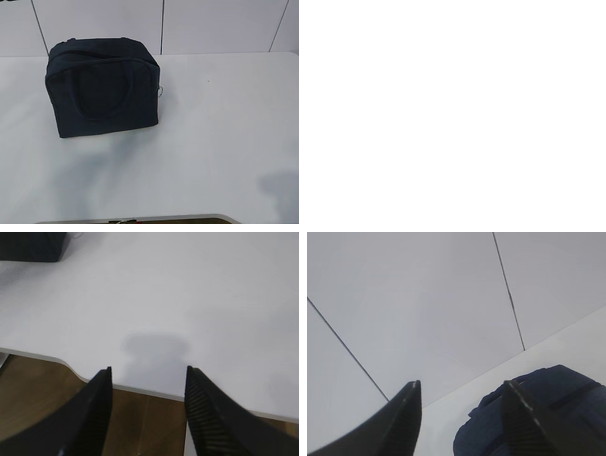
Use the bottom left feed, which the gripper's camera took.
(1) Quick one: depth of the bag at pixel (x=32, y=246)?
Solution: 45.1cm.
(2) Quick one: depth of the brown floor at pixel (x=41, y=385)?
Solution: 118.5cm.
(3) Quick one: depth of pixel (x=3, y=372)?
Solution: 122.3cm.
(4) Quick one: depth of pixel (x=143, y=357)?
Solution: 35.1cm.
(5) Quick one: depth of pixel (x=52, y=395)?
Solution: 115.7cm.
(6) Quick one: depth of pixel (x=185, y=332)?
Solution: 38.0cm.
